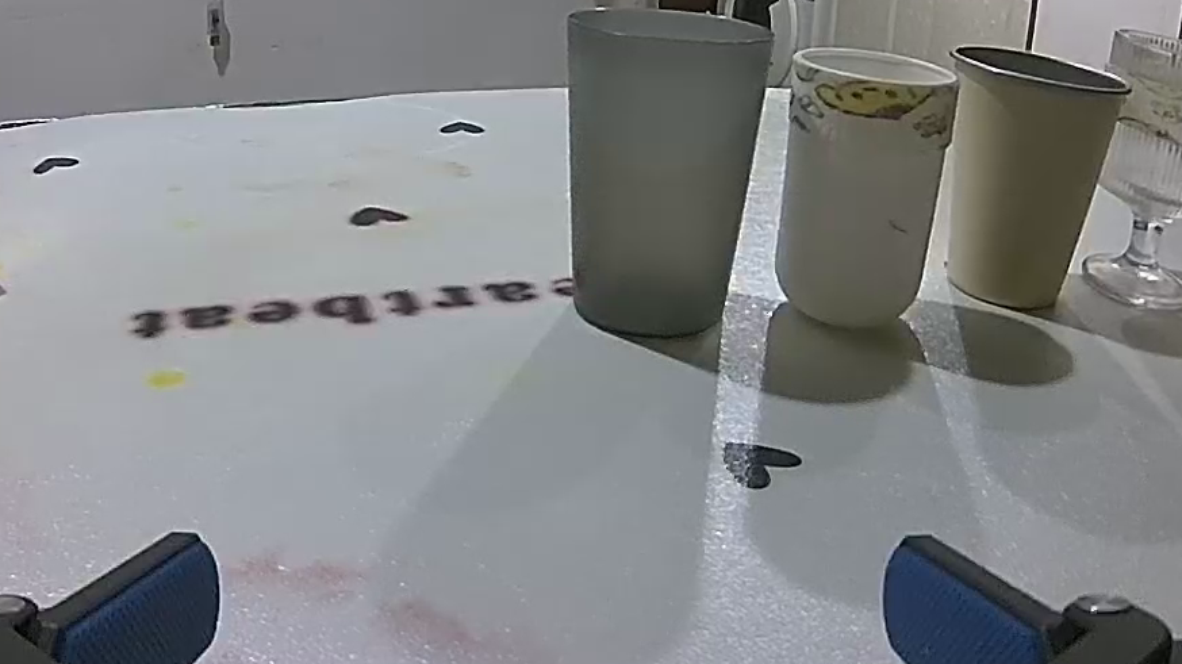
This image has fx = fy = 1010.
<question>Measuring x from the photo's centre, increasing to the left, is the white paper cup at pixel (864, 118)'s horizontal error negative or positive?</question>
<answer>Negative.</answer>
<question>To set a sponge in the opposite half of the image from the white paper cup at pixel (864, 118), should the robot put it in the left or right half?</question>
<answer>Left.</answer>
